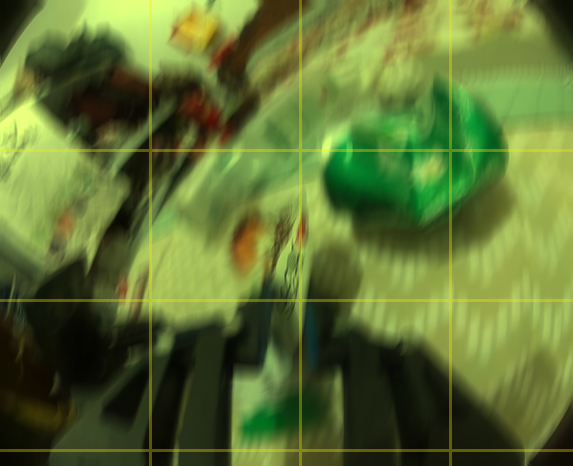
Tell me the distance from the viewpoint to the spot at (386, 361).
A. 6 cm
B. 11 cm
A.
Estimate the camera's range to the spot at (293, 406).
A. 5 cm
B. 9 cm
B.
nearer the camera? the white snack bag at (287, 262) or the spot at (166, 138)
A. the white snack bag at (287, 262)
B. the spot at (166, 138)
A.
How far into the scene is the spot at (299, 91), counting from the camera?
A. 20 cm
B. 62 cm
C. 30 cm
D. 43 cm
A.
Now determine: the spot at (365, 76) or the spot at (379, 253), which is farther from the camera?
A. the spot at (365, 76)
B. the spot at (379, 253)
A.
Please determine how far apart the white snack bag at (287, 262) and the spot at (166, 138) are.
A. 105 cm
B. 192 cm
B.
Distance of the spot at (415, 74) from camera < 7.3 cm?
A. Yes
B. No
B.
